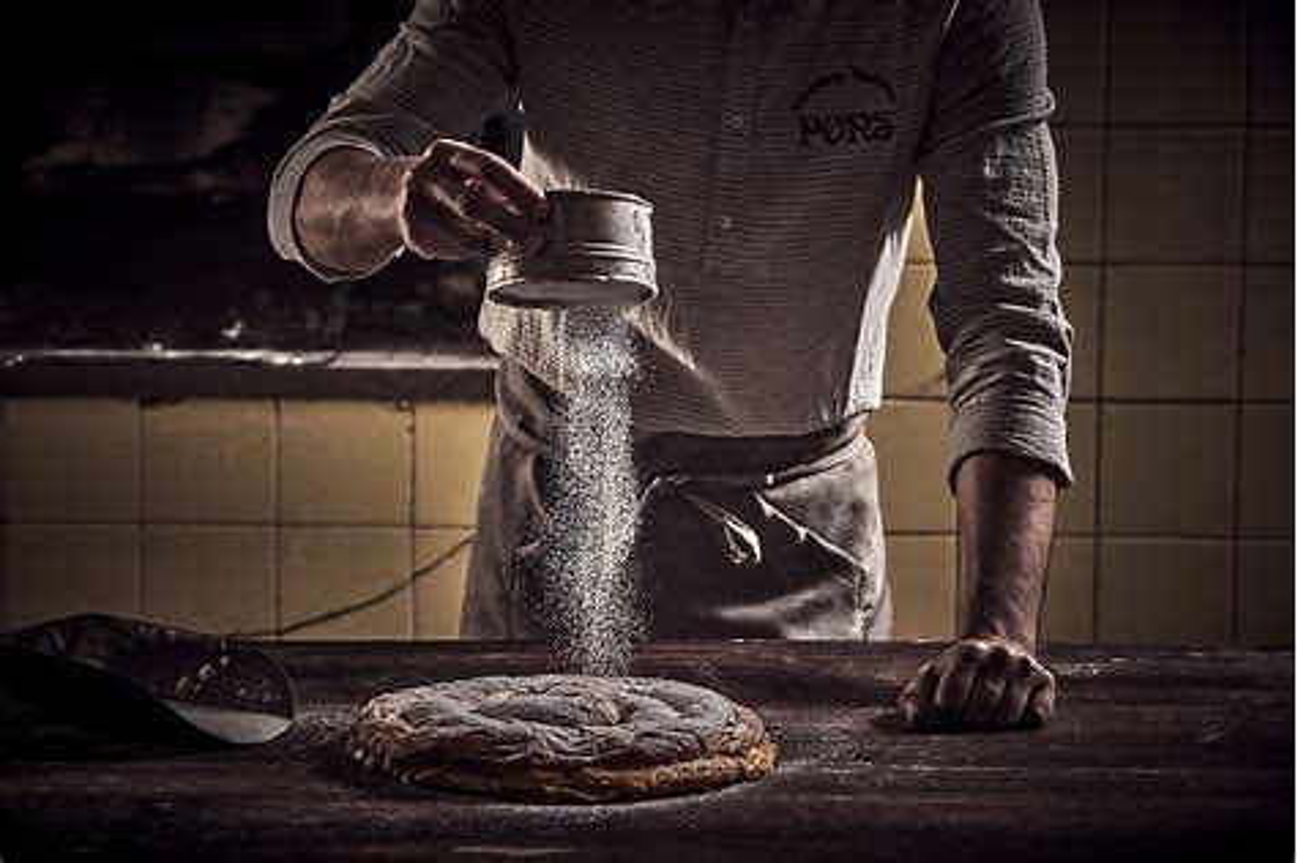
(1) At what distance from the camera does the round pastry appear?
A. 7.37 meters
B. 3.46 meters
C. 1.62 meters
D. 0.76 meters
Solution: C
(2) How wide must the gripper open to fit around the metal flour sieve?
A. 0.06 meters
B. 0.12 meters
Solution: B
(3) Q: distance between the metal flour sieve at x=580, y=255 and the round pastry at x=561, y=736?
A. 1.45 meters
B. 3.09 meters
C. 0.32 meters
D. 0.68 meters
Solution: C
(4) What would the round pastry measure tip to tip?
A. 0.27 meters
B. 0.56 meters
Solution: A
